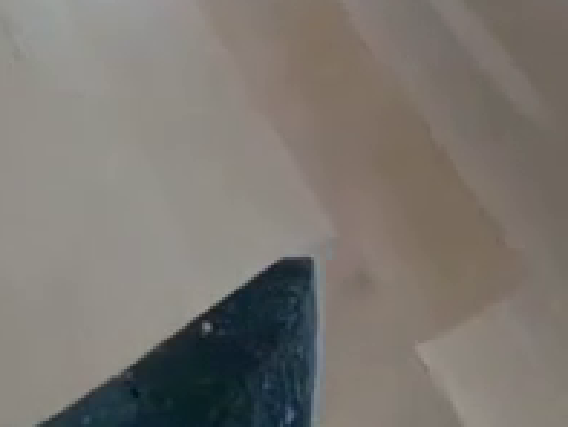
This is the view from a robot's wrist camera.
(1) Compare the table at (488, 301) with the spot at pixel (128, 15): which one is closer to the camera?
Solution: The table at (488, 301) sits closer.
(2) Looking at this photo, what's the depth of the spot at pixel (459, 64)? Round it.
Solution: It's roughly 36cm from the lens.
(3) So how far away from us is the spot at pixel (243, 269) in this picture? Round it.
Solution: Looks like 32cm.
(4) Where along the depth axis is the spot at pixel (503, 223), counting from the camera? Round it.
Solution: Around 32cm.
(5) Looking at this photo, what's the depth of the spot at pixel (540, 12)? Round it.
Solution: Around 37cm.
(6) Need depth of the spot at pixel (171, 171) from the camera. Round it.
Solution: Looks like 34cm.
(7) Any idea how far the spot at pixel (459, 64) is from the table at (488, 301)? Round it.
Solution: I'd say 10cm.
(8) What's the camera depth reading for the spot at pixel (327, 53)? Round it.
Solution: Close to 37cm.
